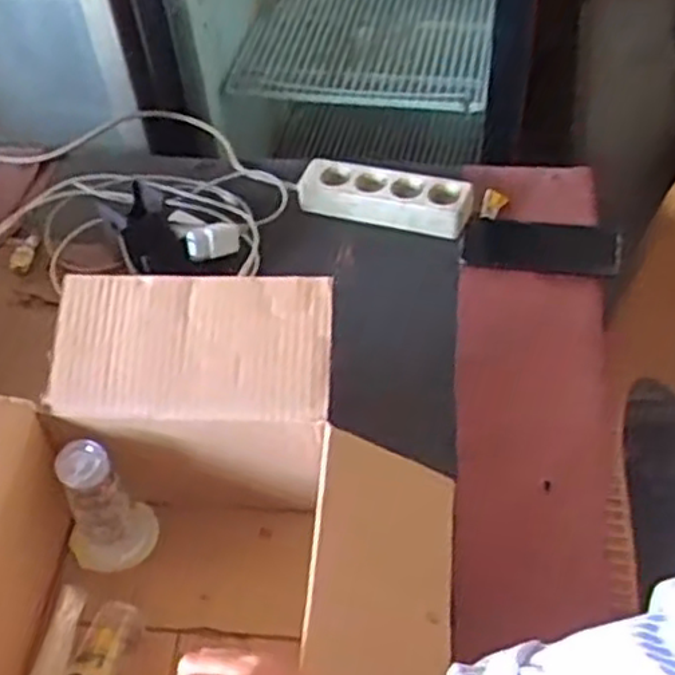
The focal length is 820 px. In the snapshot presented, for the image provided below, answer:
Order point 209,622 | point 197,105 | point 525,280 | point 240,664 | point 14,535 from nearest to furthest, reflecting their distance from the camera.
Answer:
point 240,664 → point 14,535 → point 209,622 → point 525,280 → point 197,105

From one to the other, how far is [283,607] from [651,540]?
620 mm

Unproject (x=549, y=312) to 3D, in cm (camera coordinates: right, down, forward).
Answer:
(22.2, -2.5, 88.9)

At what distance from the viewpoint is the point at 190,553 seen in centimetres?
69.4

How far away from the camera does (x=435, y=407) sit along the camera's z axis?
82.6 centimetres

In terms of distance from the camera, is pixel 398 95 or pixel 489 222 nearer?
pixel 489 222

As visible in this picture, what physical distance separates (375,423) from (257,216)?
0.328 meters

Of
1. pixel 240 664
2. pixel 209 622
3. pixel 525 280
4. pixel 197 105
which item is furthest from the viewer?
pixel 197 105

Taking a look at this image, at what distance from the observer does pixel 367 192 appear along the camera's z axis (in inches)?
38.36

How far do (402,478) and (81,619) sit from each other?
0.944 ft

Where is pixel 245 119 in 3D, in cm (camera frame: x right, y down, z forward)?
(-14.8, -34.3, 131.8)

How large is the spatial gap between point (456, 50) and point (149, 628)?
1.182m

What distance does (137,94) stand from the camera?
1119mm

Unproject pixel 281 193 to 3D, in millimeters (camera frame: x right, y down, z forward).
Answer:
(-70, -175, 1017)

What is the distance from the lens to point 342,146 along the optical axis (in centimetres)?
146.9

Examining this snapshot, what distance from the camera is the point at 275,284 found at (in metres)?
0.666

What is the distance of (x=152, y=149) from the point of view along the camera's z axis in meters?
1.118

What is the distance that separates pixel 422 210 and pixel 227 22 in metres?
0.452

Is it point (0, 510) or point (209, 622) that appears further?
point (209, 622)

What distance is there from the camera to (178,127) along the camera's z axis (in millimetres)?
1122

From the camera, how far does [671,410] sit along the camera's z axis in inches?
44.24

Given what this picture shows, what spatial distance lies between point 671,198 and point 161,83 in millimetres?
682

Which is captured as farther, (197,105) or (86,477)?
(197,105)
